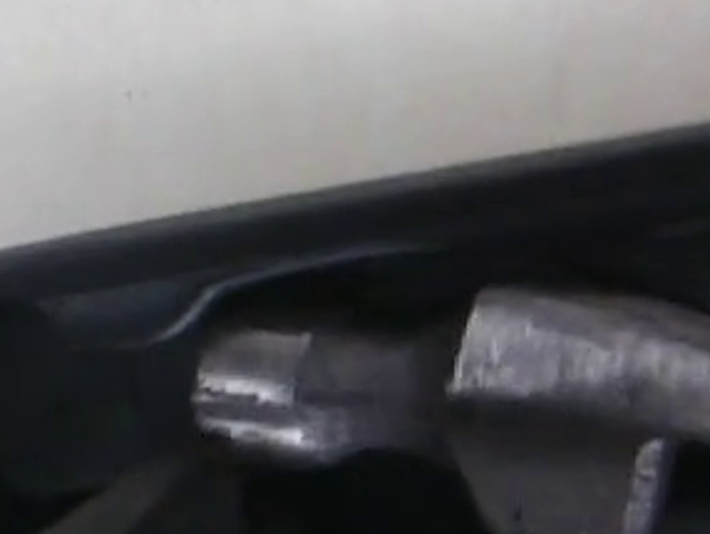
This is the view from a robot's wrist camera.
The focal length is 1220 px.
Compute the depth of pixel x=209, y=386 in camera coordinates. Measure in metres. A rough figure will do.

0.15 m from the camera.

How far off is pixel x=259, y=497 from whoever took this picture, in metres? A rough figure will do.

Maybe 0.16 m.

Pixel x=567, y=88: less than 0.2 m from camera? Yes or no?

Yes

Estimate how far pixel x=567, y=88 lies from pixel x=209, y=386 in the physical scene. Measure in metres. A rough figure will do.

Somewhere around 0.06 m.

